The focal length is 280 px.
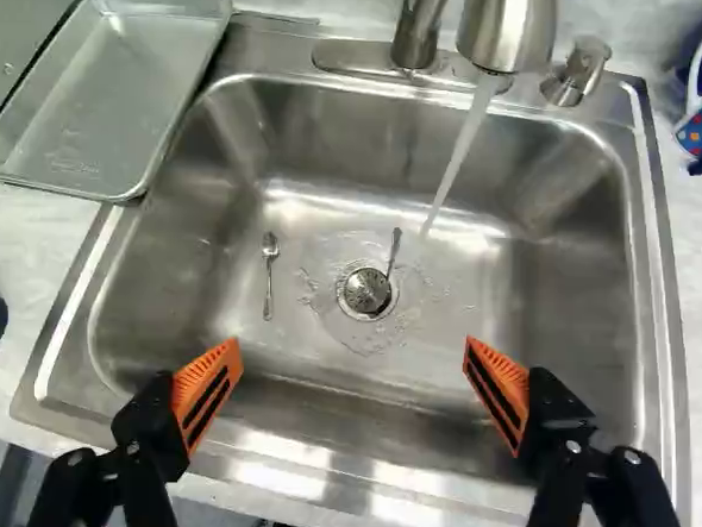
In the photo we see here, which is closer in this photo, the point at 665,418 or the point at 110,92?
the point at 665,418

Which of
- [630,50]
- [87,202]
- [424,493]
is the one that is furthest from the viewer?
[630,50]

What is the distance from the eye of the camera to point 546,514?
78mm

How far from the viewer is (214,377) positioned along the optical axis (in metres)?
0.144

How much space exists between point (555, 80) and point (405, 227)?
0.281 metres

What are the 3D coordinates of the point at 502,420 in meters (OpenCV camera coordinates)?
(0.073, 0.076, 0.131)

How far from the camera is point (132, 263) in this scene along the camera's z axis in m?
0.318

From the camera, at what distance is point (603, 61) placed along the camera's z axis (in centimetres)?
31.2

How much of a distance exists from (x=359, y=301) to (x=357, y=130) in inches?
10.82

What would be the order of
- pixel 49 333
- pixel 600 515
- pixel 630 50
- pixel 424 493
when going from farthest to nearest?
pixel 630 50, pixel 49 333, pixel 424 493, pixel 600 515

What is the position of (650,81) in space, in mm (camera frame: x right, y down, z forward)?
(400, -244, 377)

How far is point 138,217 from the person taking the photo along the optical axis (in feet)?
1.046

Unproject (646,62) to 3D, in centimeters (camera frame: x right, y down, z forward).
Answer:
(39.9, -27.2, 38.0)

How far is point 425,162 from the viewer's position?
1.480 feet

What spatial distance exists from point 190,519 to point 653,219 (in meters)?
1.405

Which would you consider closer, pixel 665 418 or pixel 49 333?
pixel 665 418

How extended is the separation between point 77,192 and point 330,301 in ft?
1.180

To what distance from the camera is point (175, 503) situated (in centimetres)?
91.0

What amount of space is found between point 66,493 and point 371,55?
1.552ft

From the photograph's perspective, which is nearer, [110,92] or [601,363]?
[601,363]

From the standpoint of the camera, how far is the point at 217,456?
0.242m

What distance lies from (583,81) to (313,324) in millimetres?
491

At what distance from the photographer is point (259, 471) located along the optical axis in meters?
0.238
